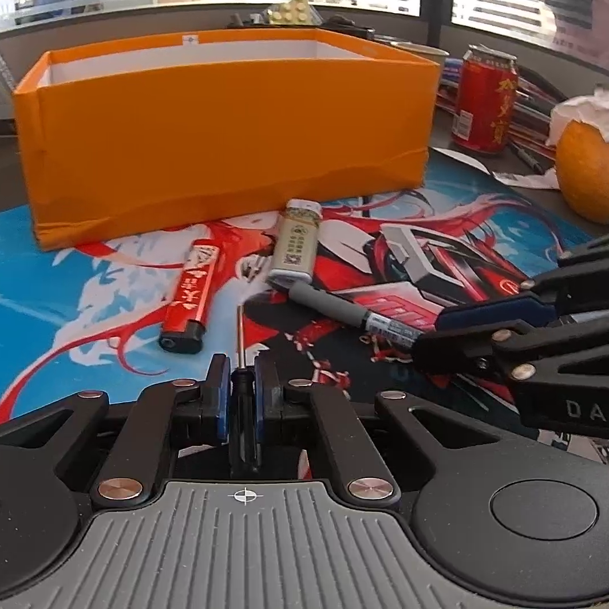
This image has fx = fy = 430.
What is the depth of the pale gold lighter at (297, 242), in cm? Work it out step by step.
True span ≈ 2.5 cm
Opposite edges: (275, 239), (317, 246)
Apparent span = √((317 - 275)² + (246 - 239)²) = 43 px
Depth = focal length · true span / apparent span = 430 · 2.5 / 43 = 25.0 cm
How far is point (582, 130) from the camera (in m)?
0.270
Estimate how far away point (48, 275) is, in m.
0.236
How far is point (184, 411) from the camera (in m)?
0.100
